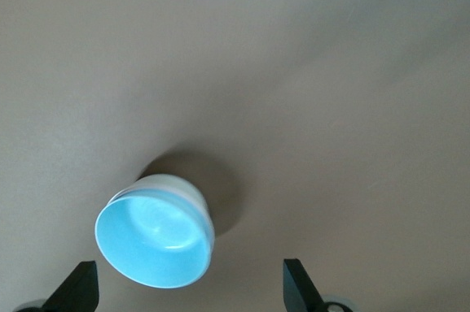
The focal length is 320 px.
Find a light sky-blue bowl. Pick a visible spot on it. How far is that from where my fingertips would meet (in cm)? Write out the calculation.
Where the fingertips would meet: pixel (190, 264), depth ≈ 16.4 cm
Light sky-blue bowl: pixel (155, 242), depth ≈ 33.6 cm
Forward = object depth - fingertip depth = 33.6 - 16.4 = 17.2 cm
Right of the fingertips ≈ -4.8 cm
Down from the fingertips ≈ 3.9 cm
Total distance = sqrt(forward^2 + right^2 + down^2) = sqrt(17.2^2 + (-4.8)^2 + 3.9^2) = 18.3 cm
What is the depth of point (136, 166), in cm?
34.4
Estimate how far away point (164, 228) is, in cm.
33.2
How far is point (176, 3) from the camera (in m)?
0.283
